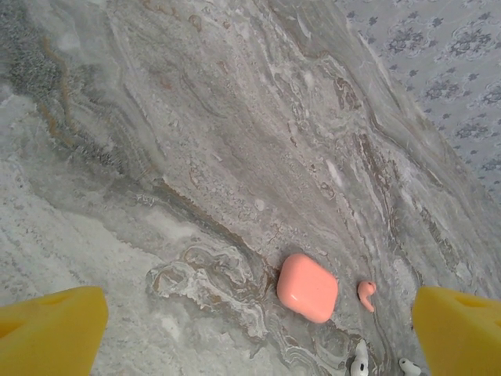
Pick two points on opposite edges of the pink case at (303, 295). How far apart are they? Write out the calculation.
Physical size ≈ 4.3 cm
Edges: (295, 311), (320, 266)
Apparent size = √((320 − 295)² + (311 − 266)²) = 51 px
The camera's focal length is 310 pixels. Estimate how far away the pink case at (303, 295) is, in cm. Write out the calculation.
Depth = focal length × physical size ÷ apparent size = 310 × 4.3 ÷ 51 = 26.1 cm
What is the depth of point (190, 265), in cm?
21.3
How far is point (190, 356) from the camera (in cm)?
19.9
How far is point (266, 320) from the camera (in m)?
0.240
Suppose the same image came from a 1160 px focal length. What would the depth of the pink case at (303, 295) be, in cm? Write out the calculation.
Depth = focal length × physical size ÷ apparent size = 1160 × 4.3 ÷ 51 = 97.8 cm
